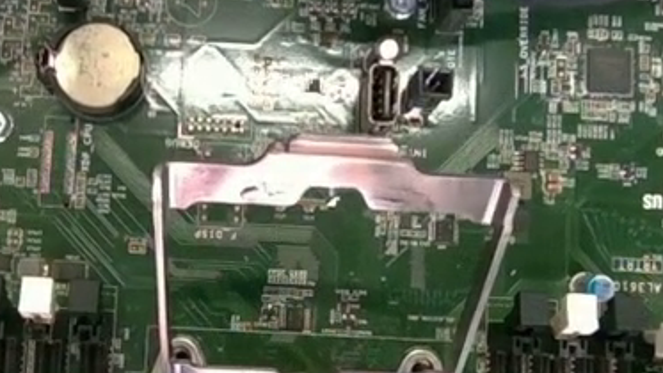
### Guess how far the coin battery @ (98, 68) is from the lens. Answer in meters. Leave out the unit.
0.161

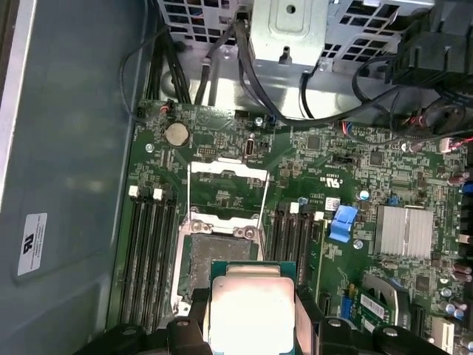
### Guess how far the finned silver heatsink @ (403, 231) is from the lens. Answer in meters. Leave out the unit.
0.249

